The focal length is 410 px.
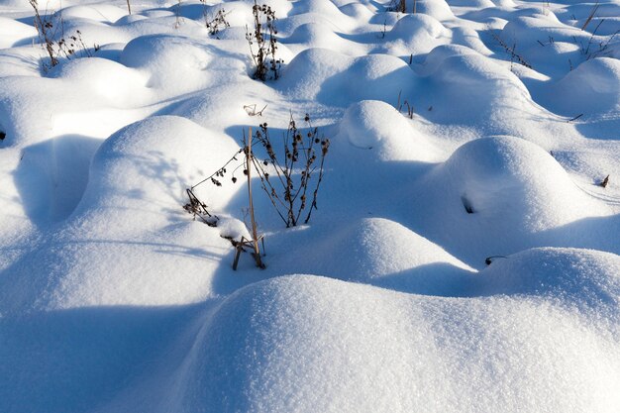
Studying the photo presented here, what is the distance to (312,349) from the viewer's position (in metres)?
0.99

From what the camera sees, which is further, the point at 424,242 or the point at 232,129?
the point at 232,129

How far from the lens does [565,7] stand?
624 centimetres

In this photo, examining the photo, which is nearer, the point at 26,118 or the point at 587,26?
the point at 26,118

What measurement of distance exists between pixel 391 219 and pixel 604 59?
101 inches

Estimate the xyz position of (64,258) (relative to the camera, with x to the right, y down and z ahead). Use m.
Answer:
(-1.03, 0.22, 1.72)

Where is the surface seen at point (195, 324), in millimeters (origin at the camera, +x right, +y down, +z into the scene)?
(-436, 450, 1557)

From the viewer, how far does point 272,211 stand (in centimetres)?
231

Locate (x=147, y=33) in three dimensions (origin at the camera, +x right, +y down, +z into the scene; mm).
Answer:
(-1765, -1878, 4422)

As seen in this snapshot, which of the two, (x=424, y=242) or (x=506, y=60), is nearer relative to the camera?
(x=424, y=242)

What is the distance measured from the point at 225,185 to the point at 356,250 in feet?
3.24

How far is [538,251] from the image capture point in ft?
4.80

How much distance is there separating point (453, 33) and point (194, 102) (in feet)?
11.3

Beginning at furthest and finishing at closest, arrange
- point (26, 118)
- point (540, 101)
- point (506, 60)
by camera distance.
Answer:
point (506, 60)
point (540, 101)
point (26, 118)

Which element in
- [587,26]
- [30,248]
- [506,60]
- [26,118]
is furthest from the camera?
[587,26]

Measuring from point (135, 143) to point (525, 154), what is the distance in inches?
77.9

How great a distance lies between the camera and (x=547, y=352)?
1080 millimetres

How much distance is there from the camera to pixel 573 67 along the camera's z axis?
407 centimetres

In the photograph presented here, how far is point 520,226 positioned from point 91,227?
2.01m

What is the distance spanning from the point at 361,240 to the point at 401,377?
75cm

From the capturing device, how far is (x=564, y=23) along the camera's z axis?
18.5ft

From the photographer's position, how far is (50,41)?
13.0 ft

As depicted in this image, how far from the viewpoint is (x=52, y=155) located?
2.35 meters
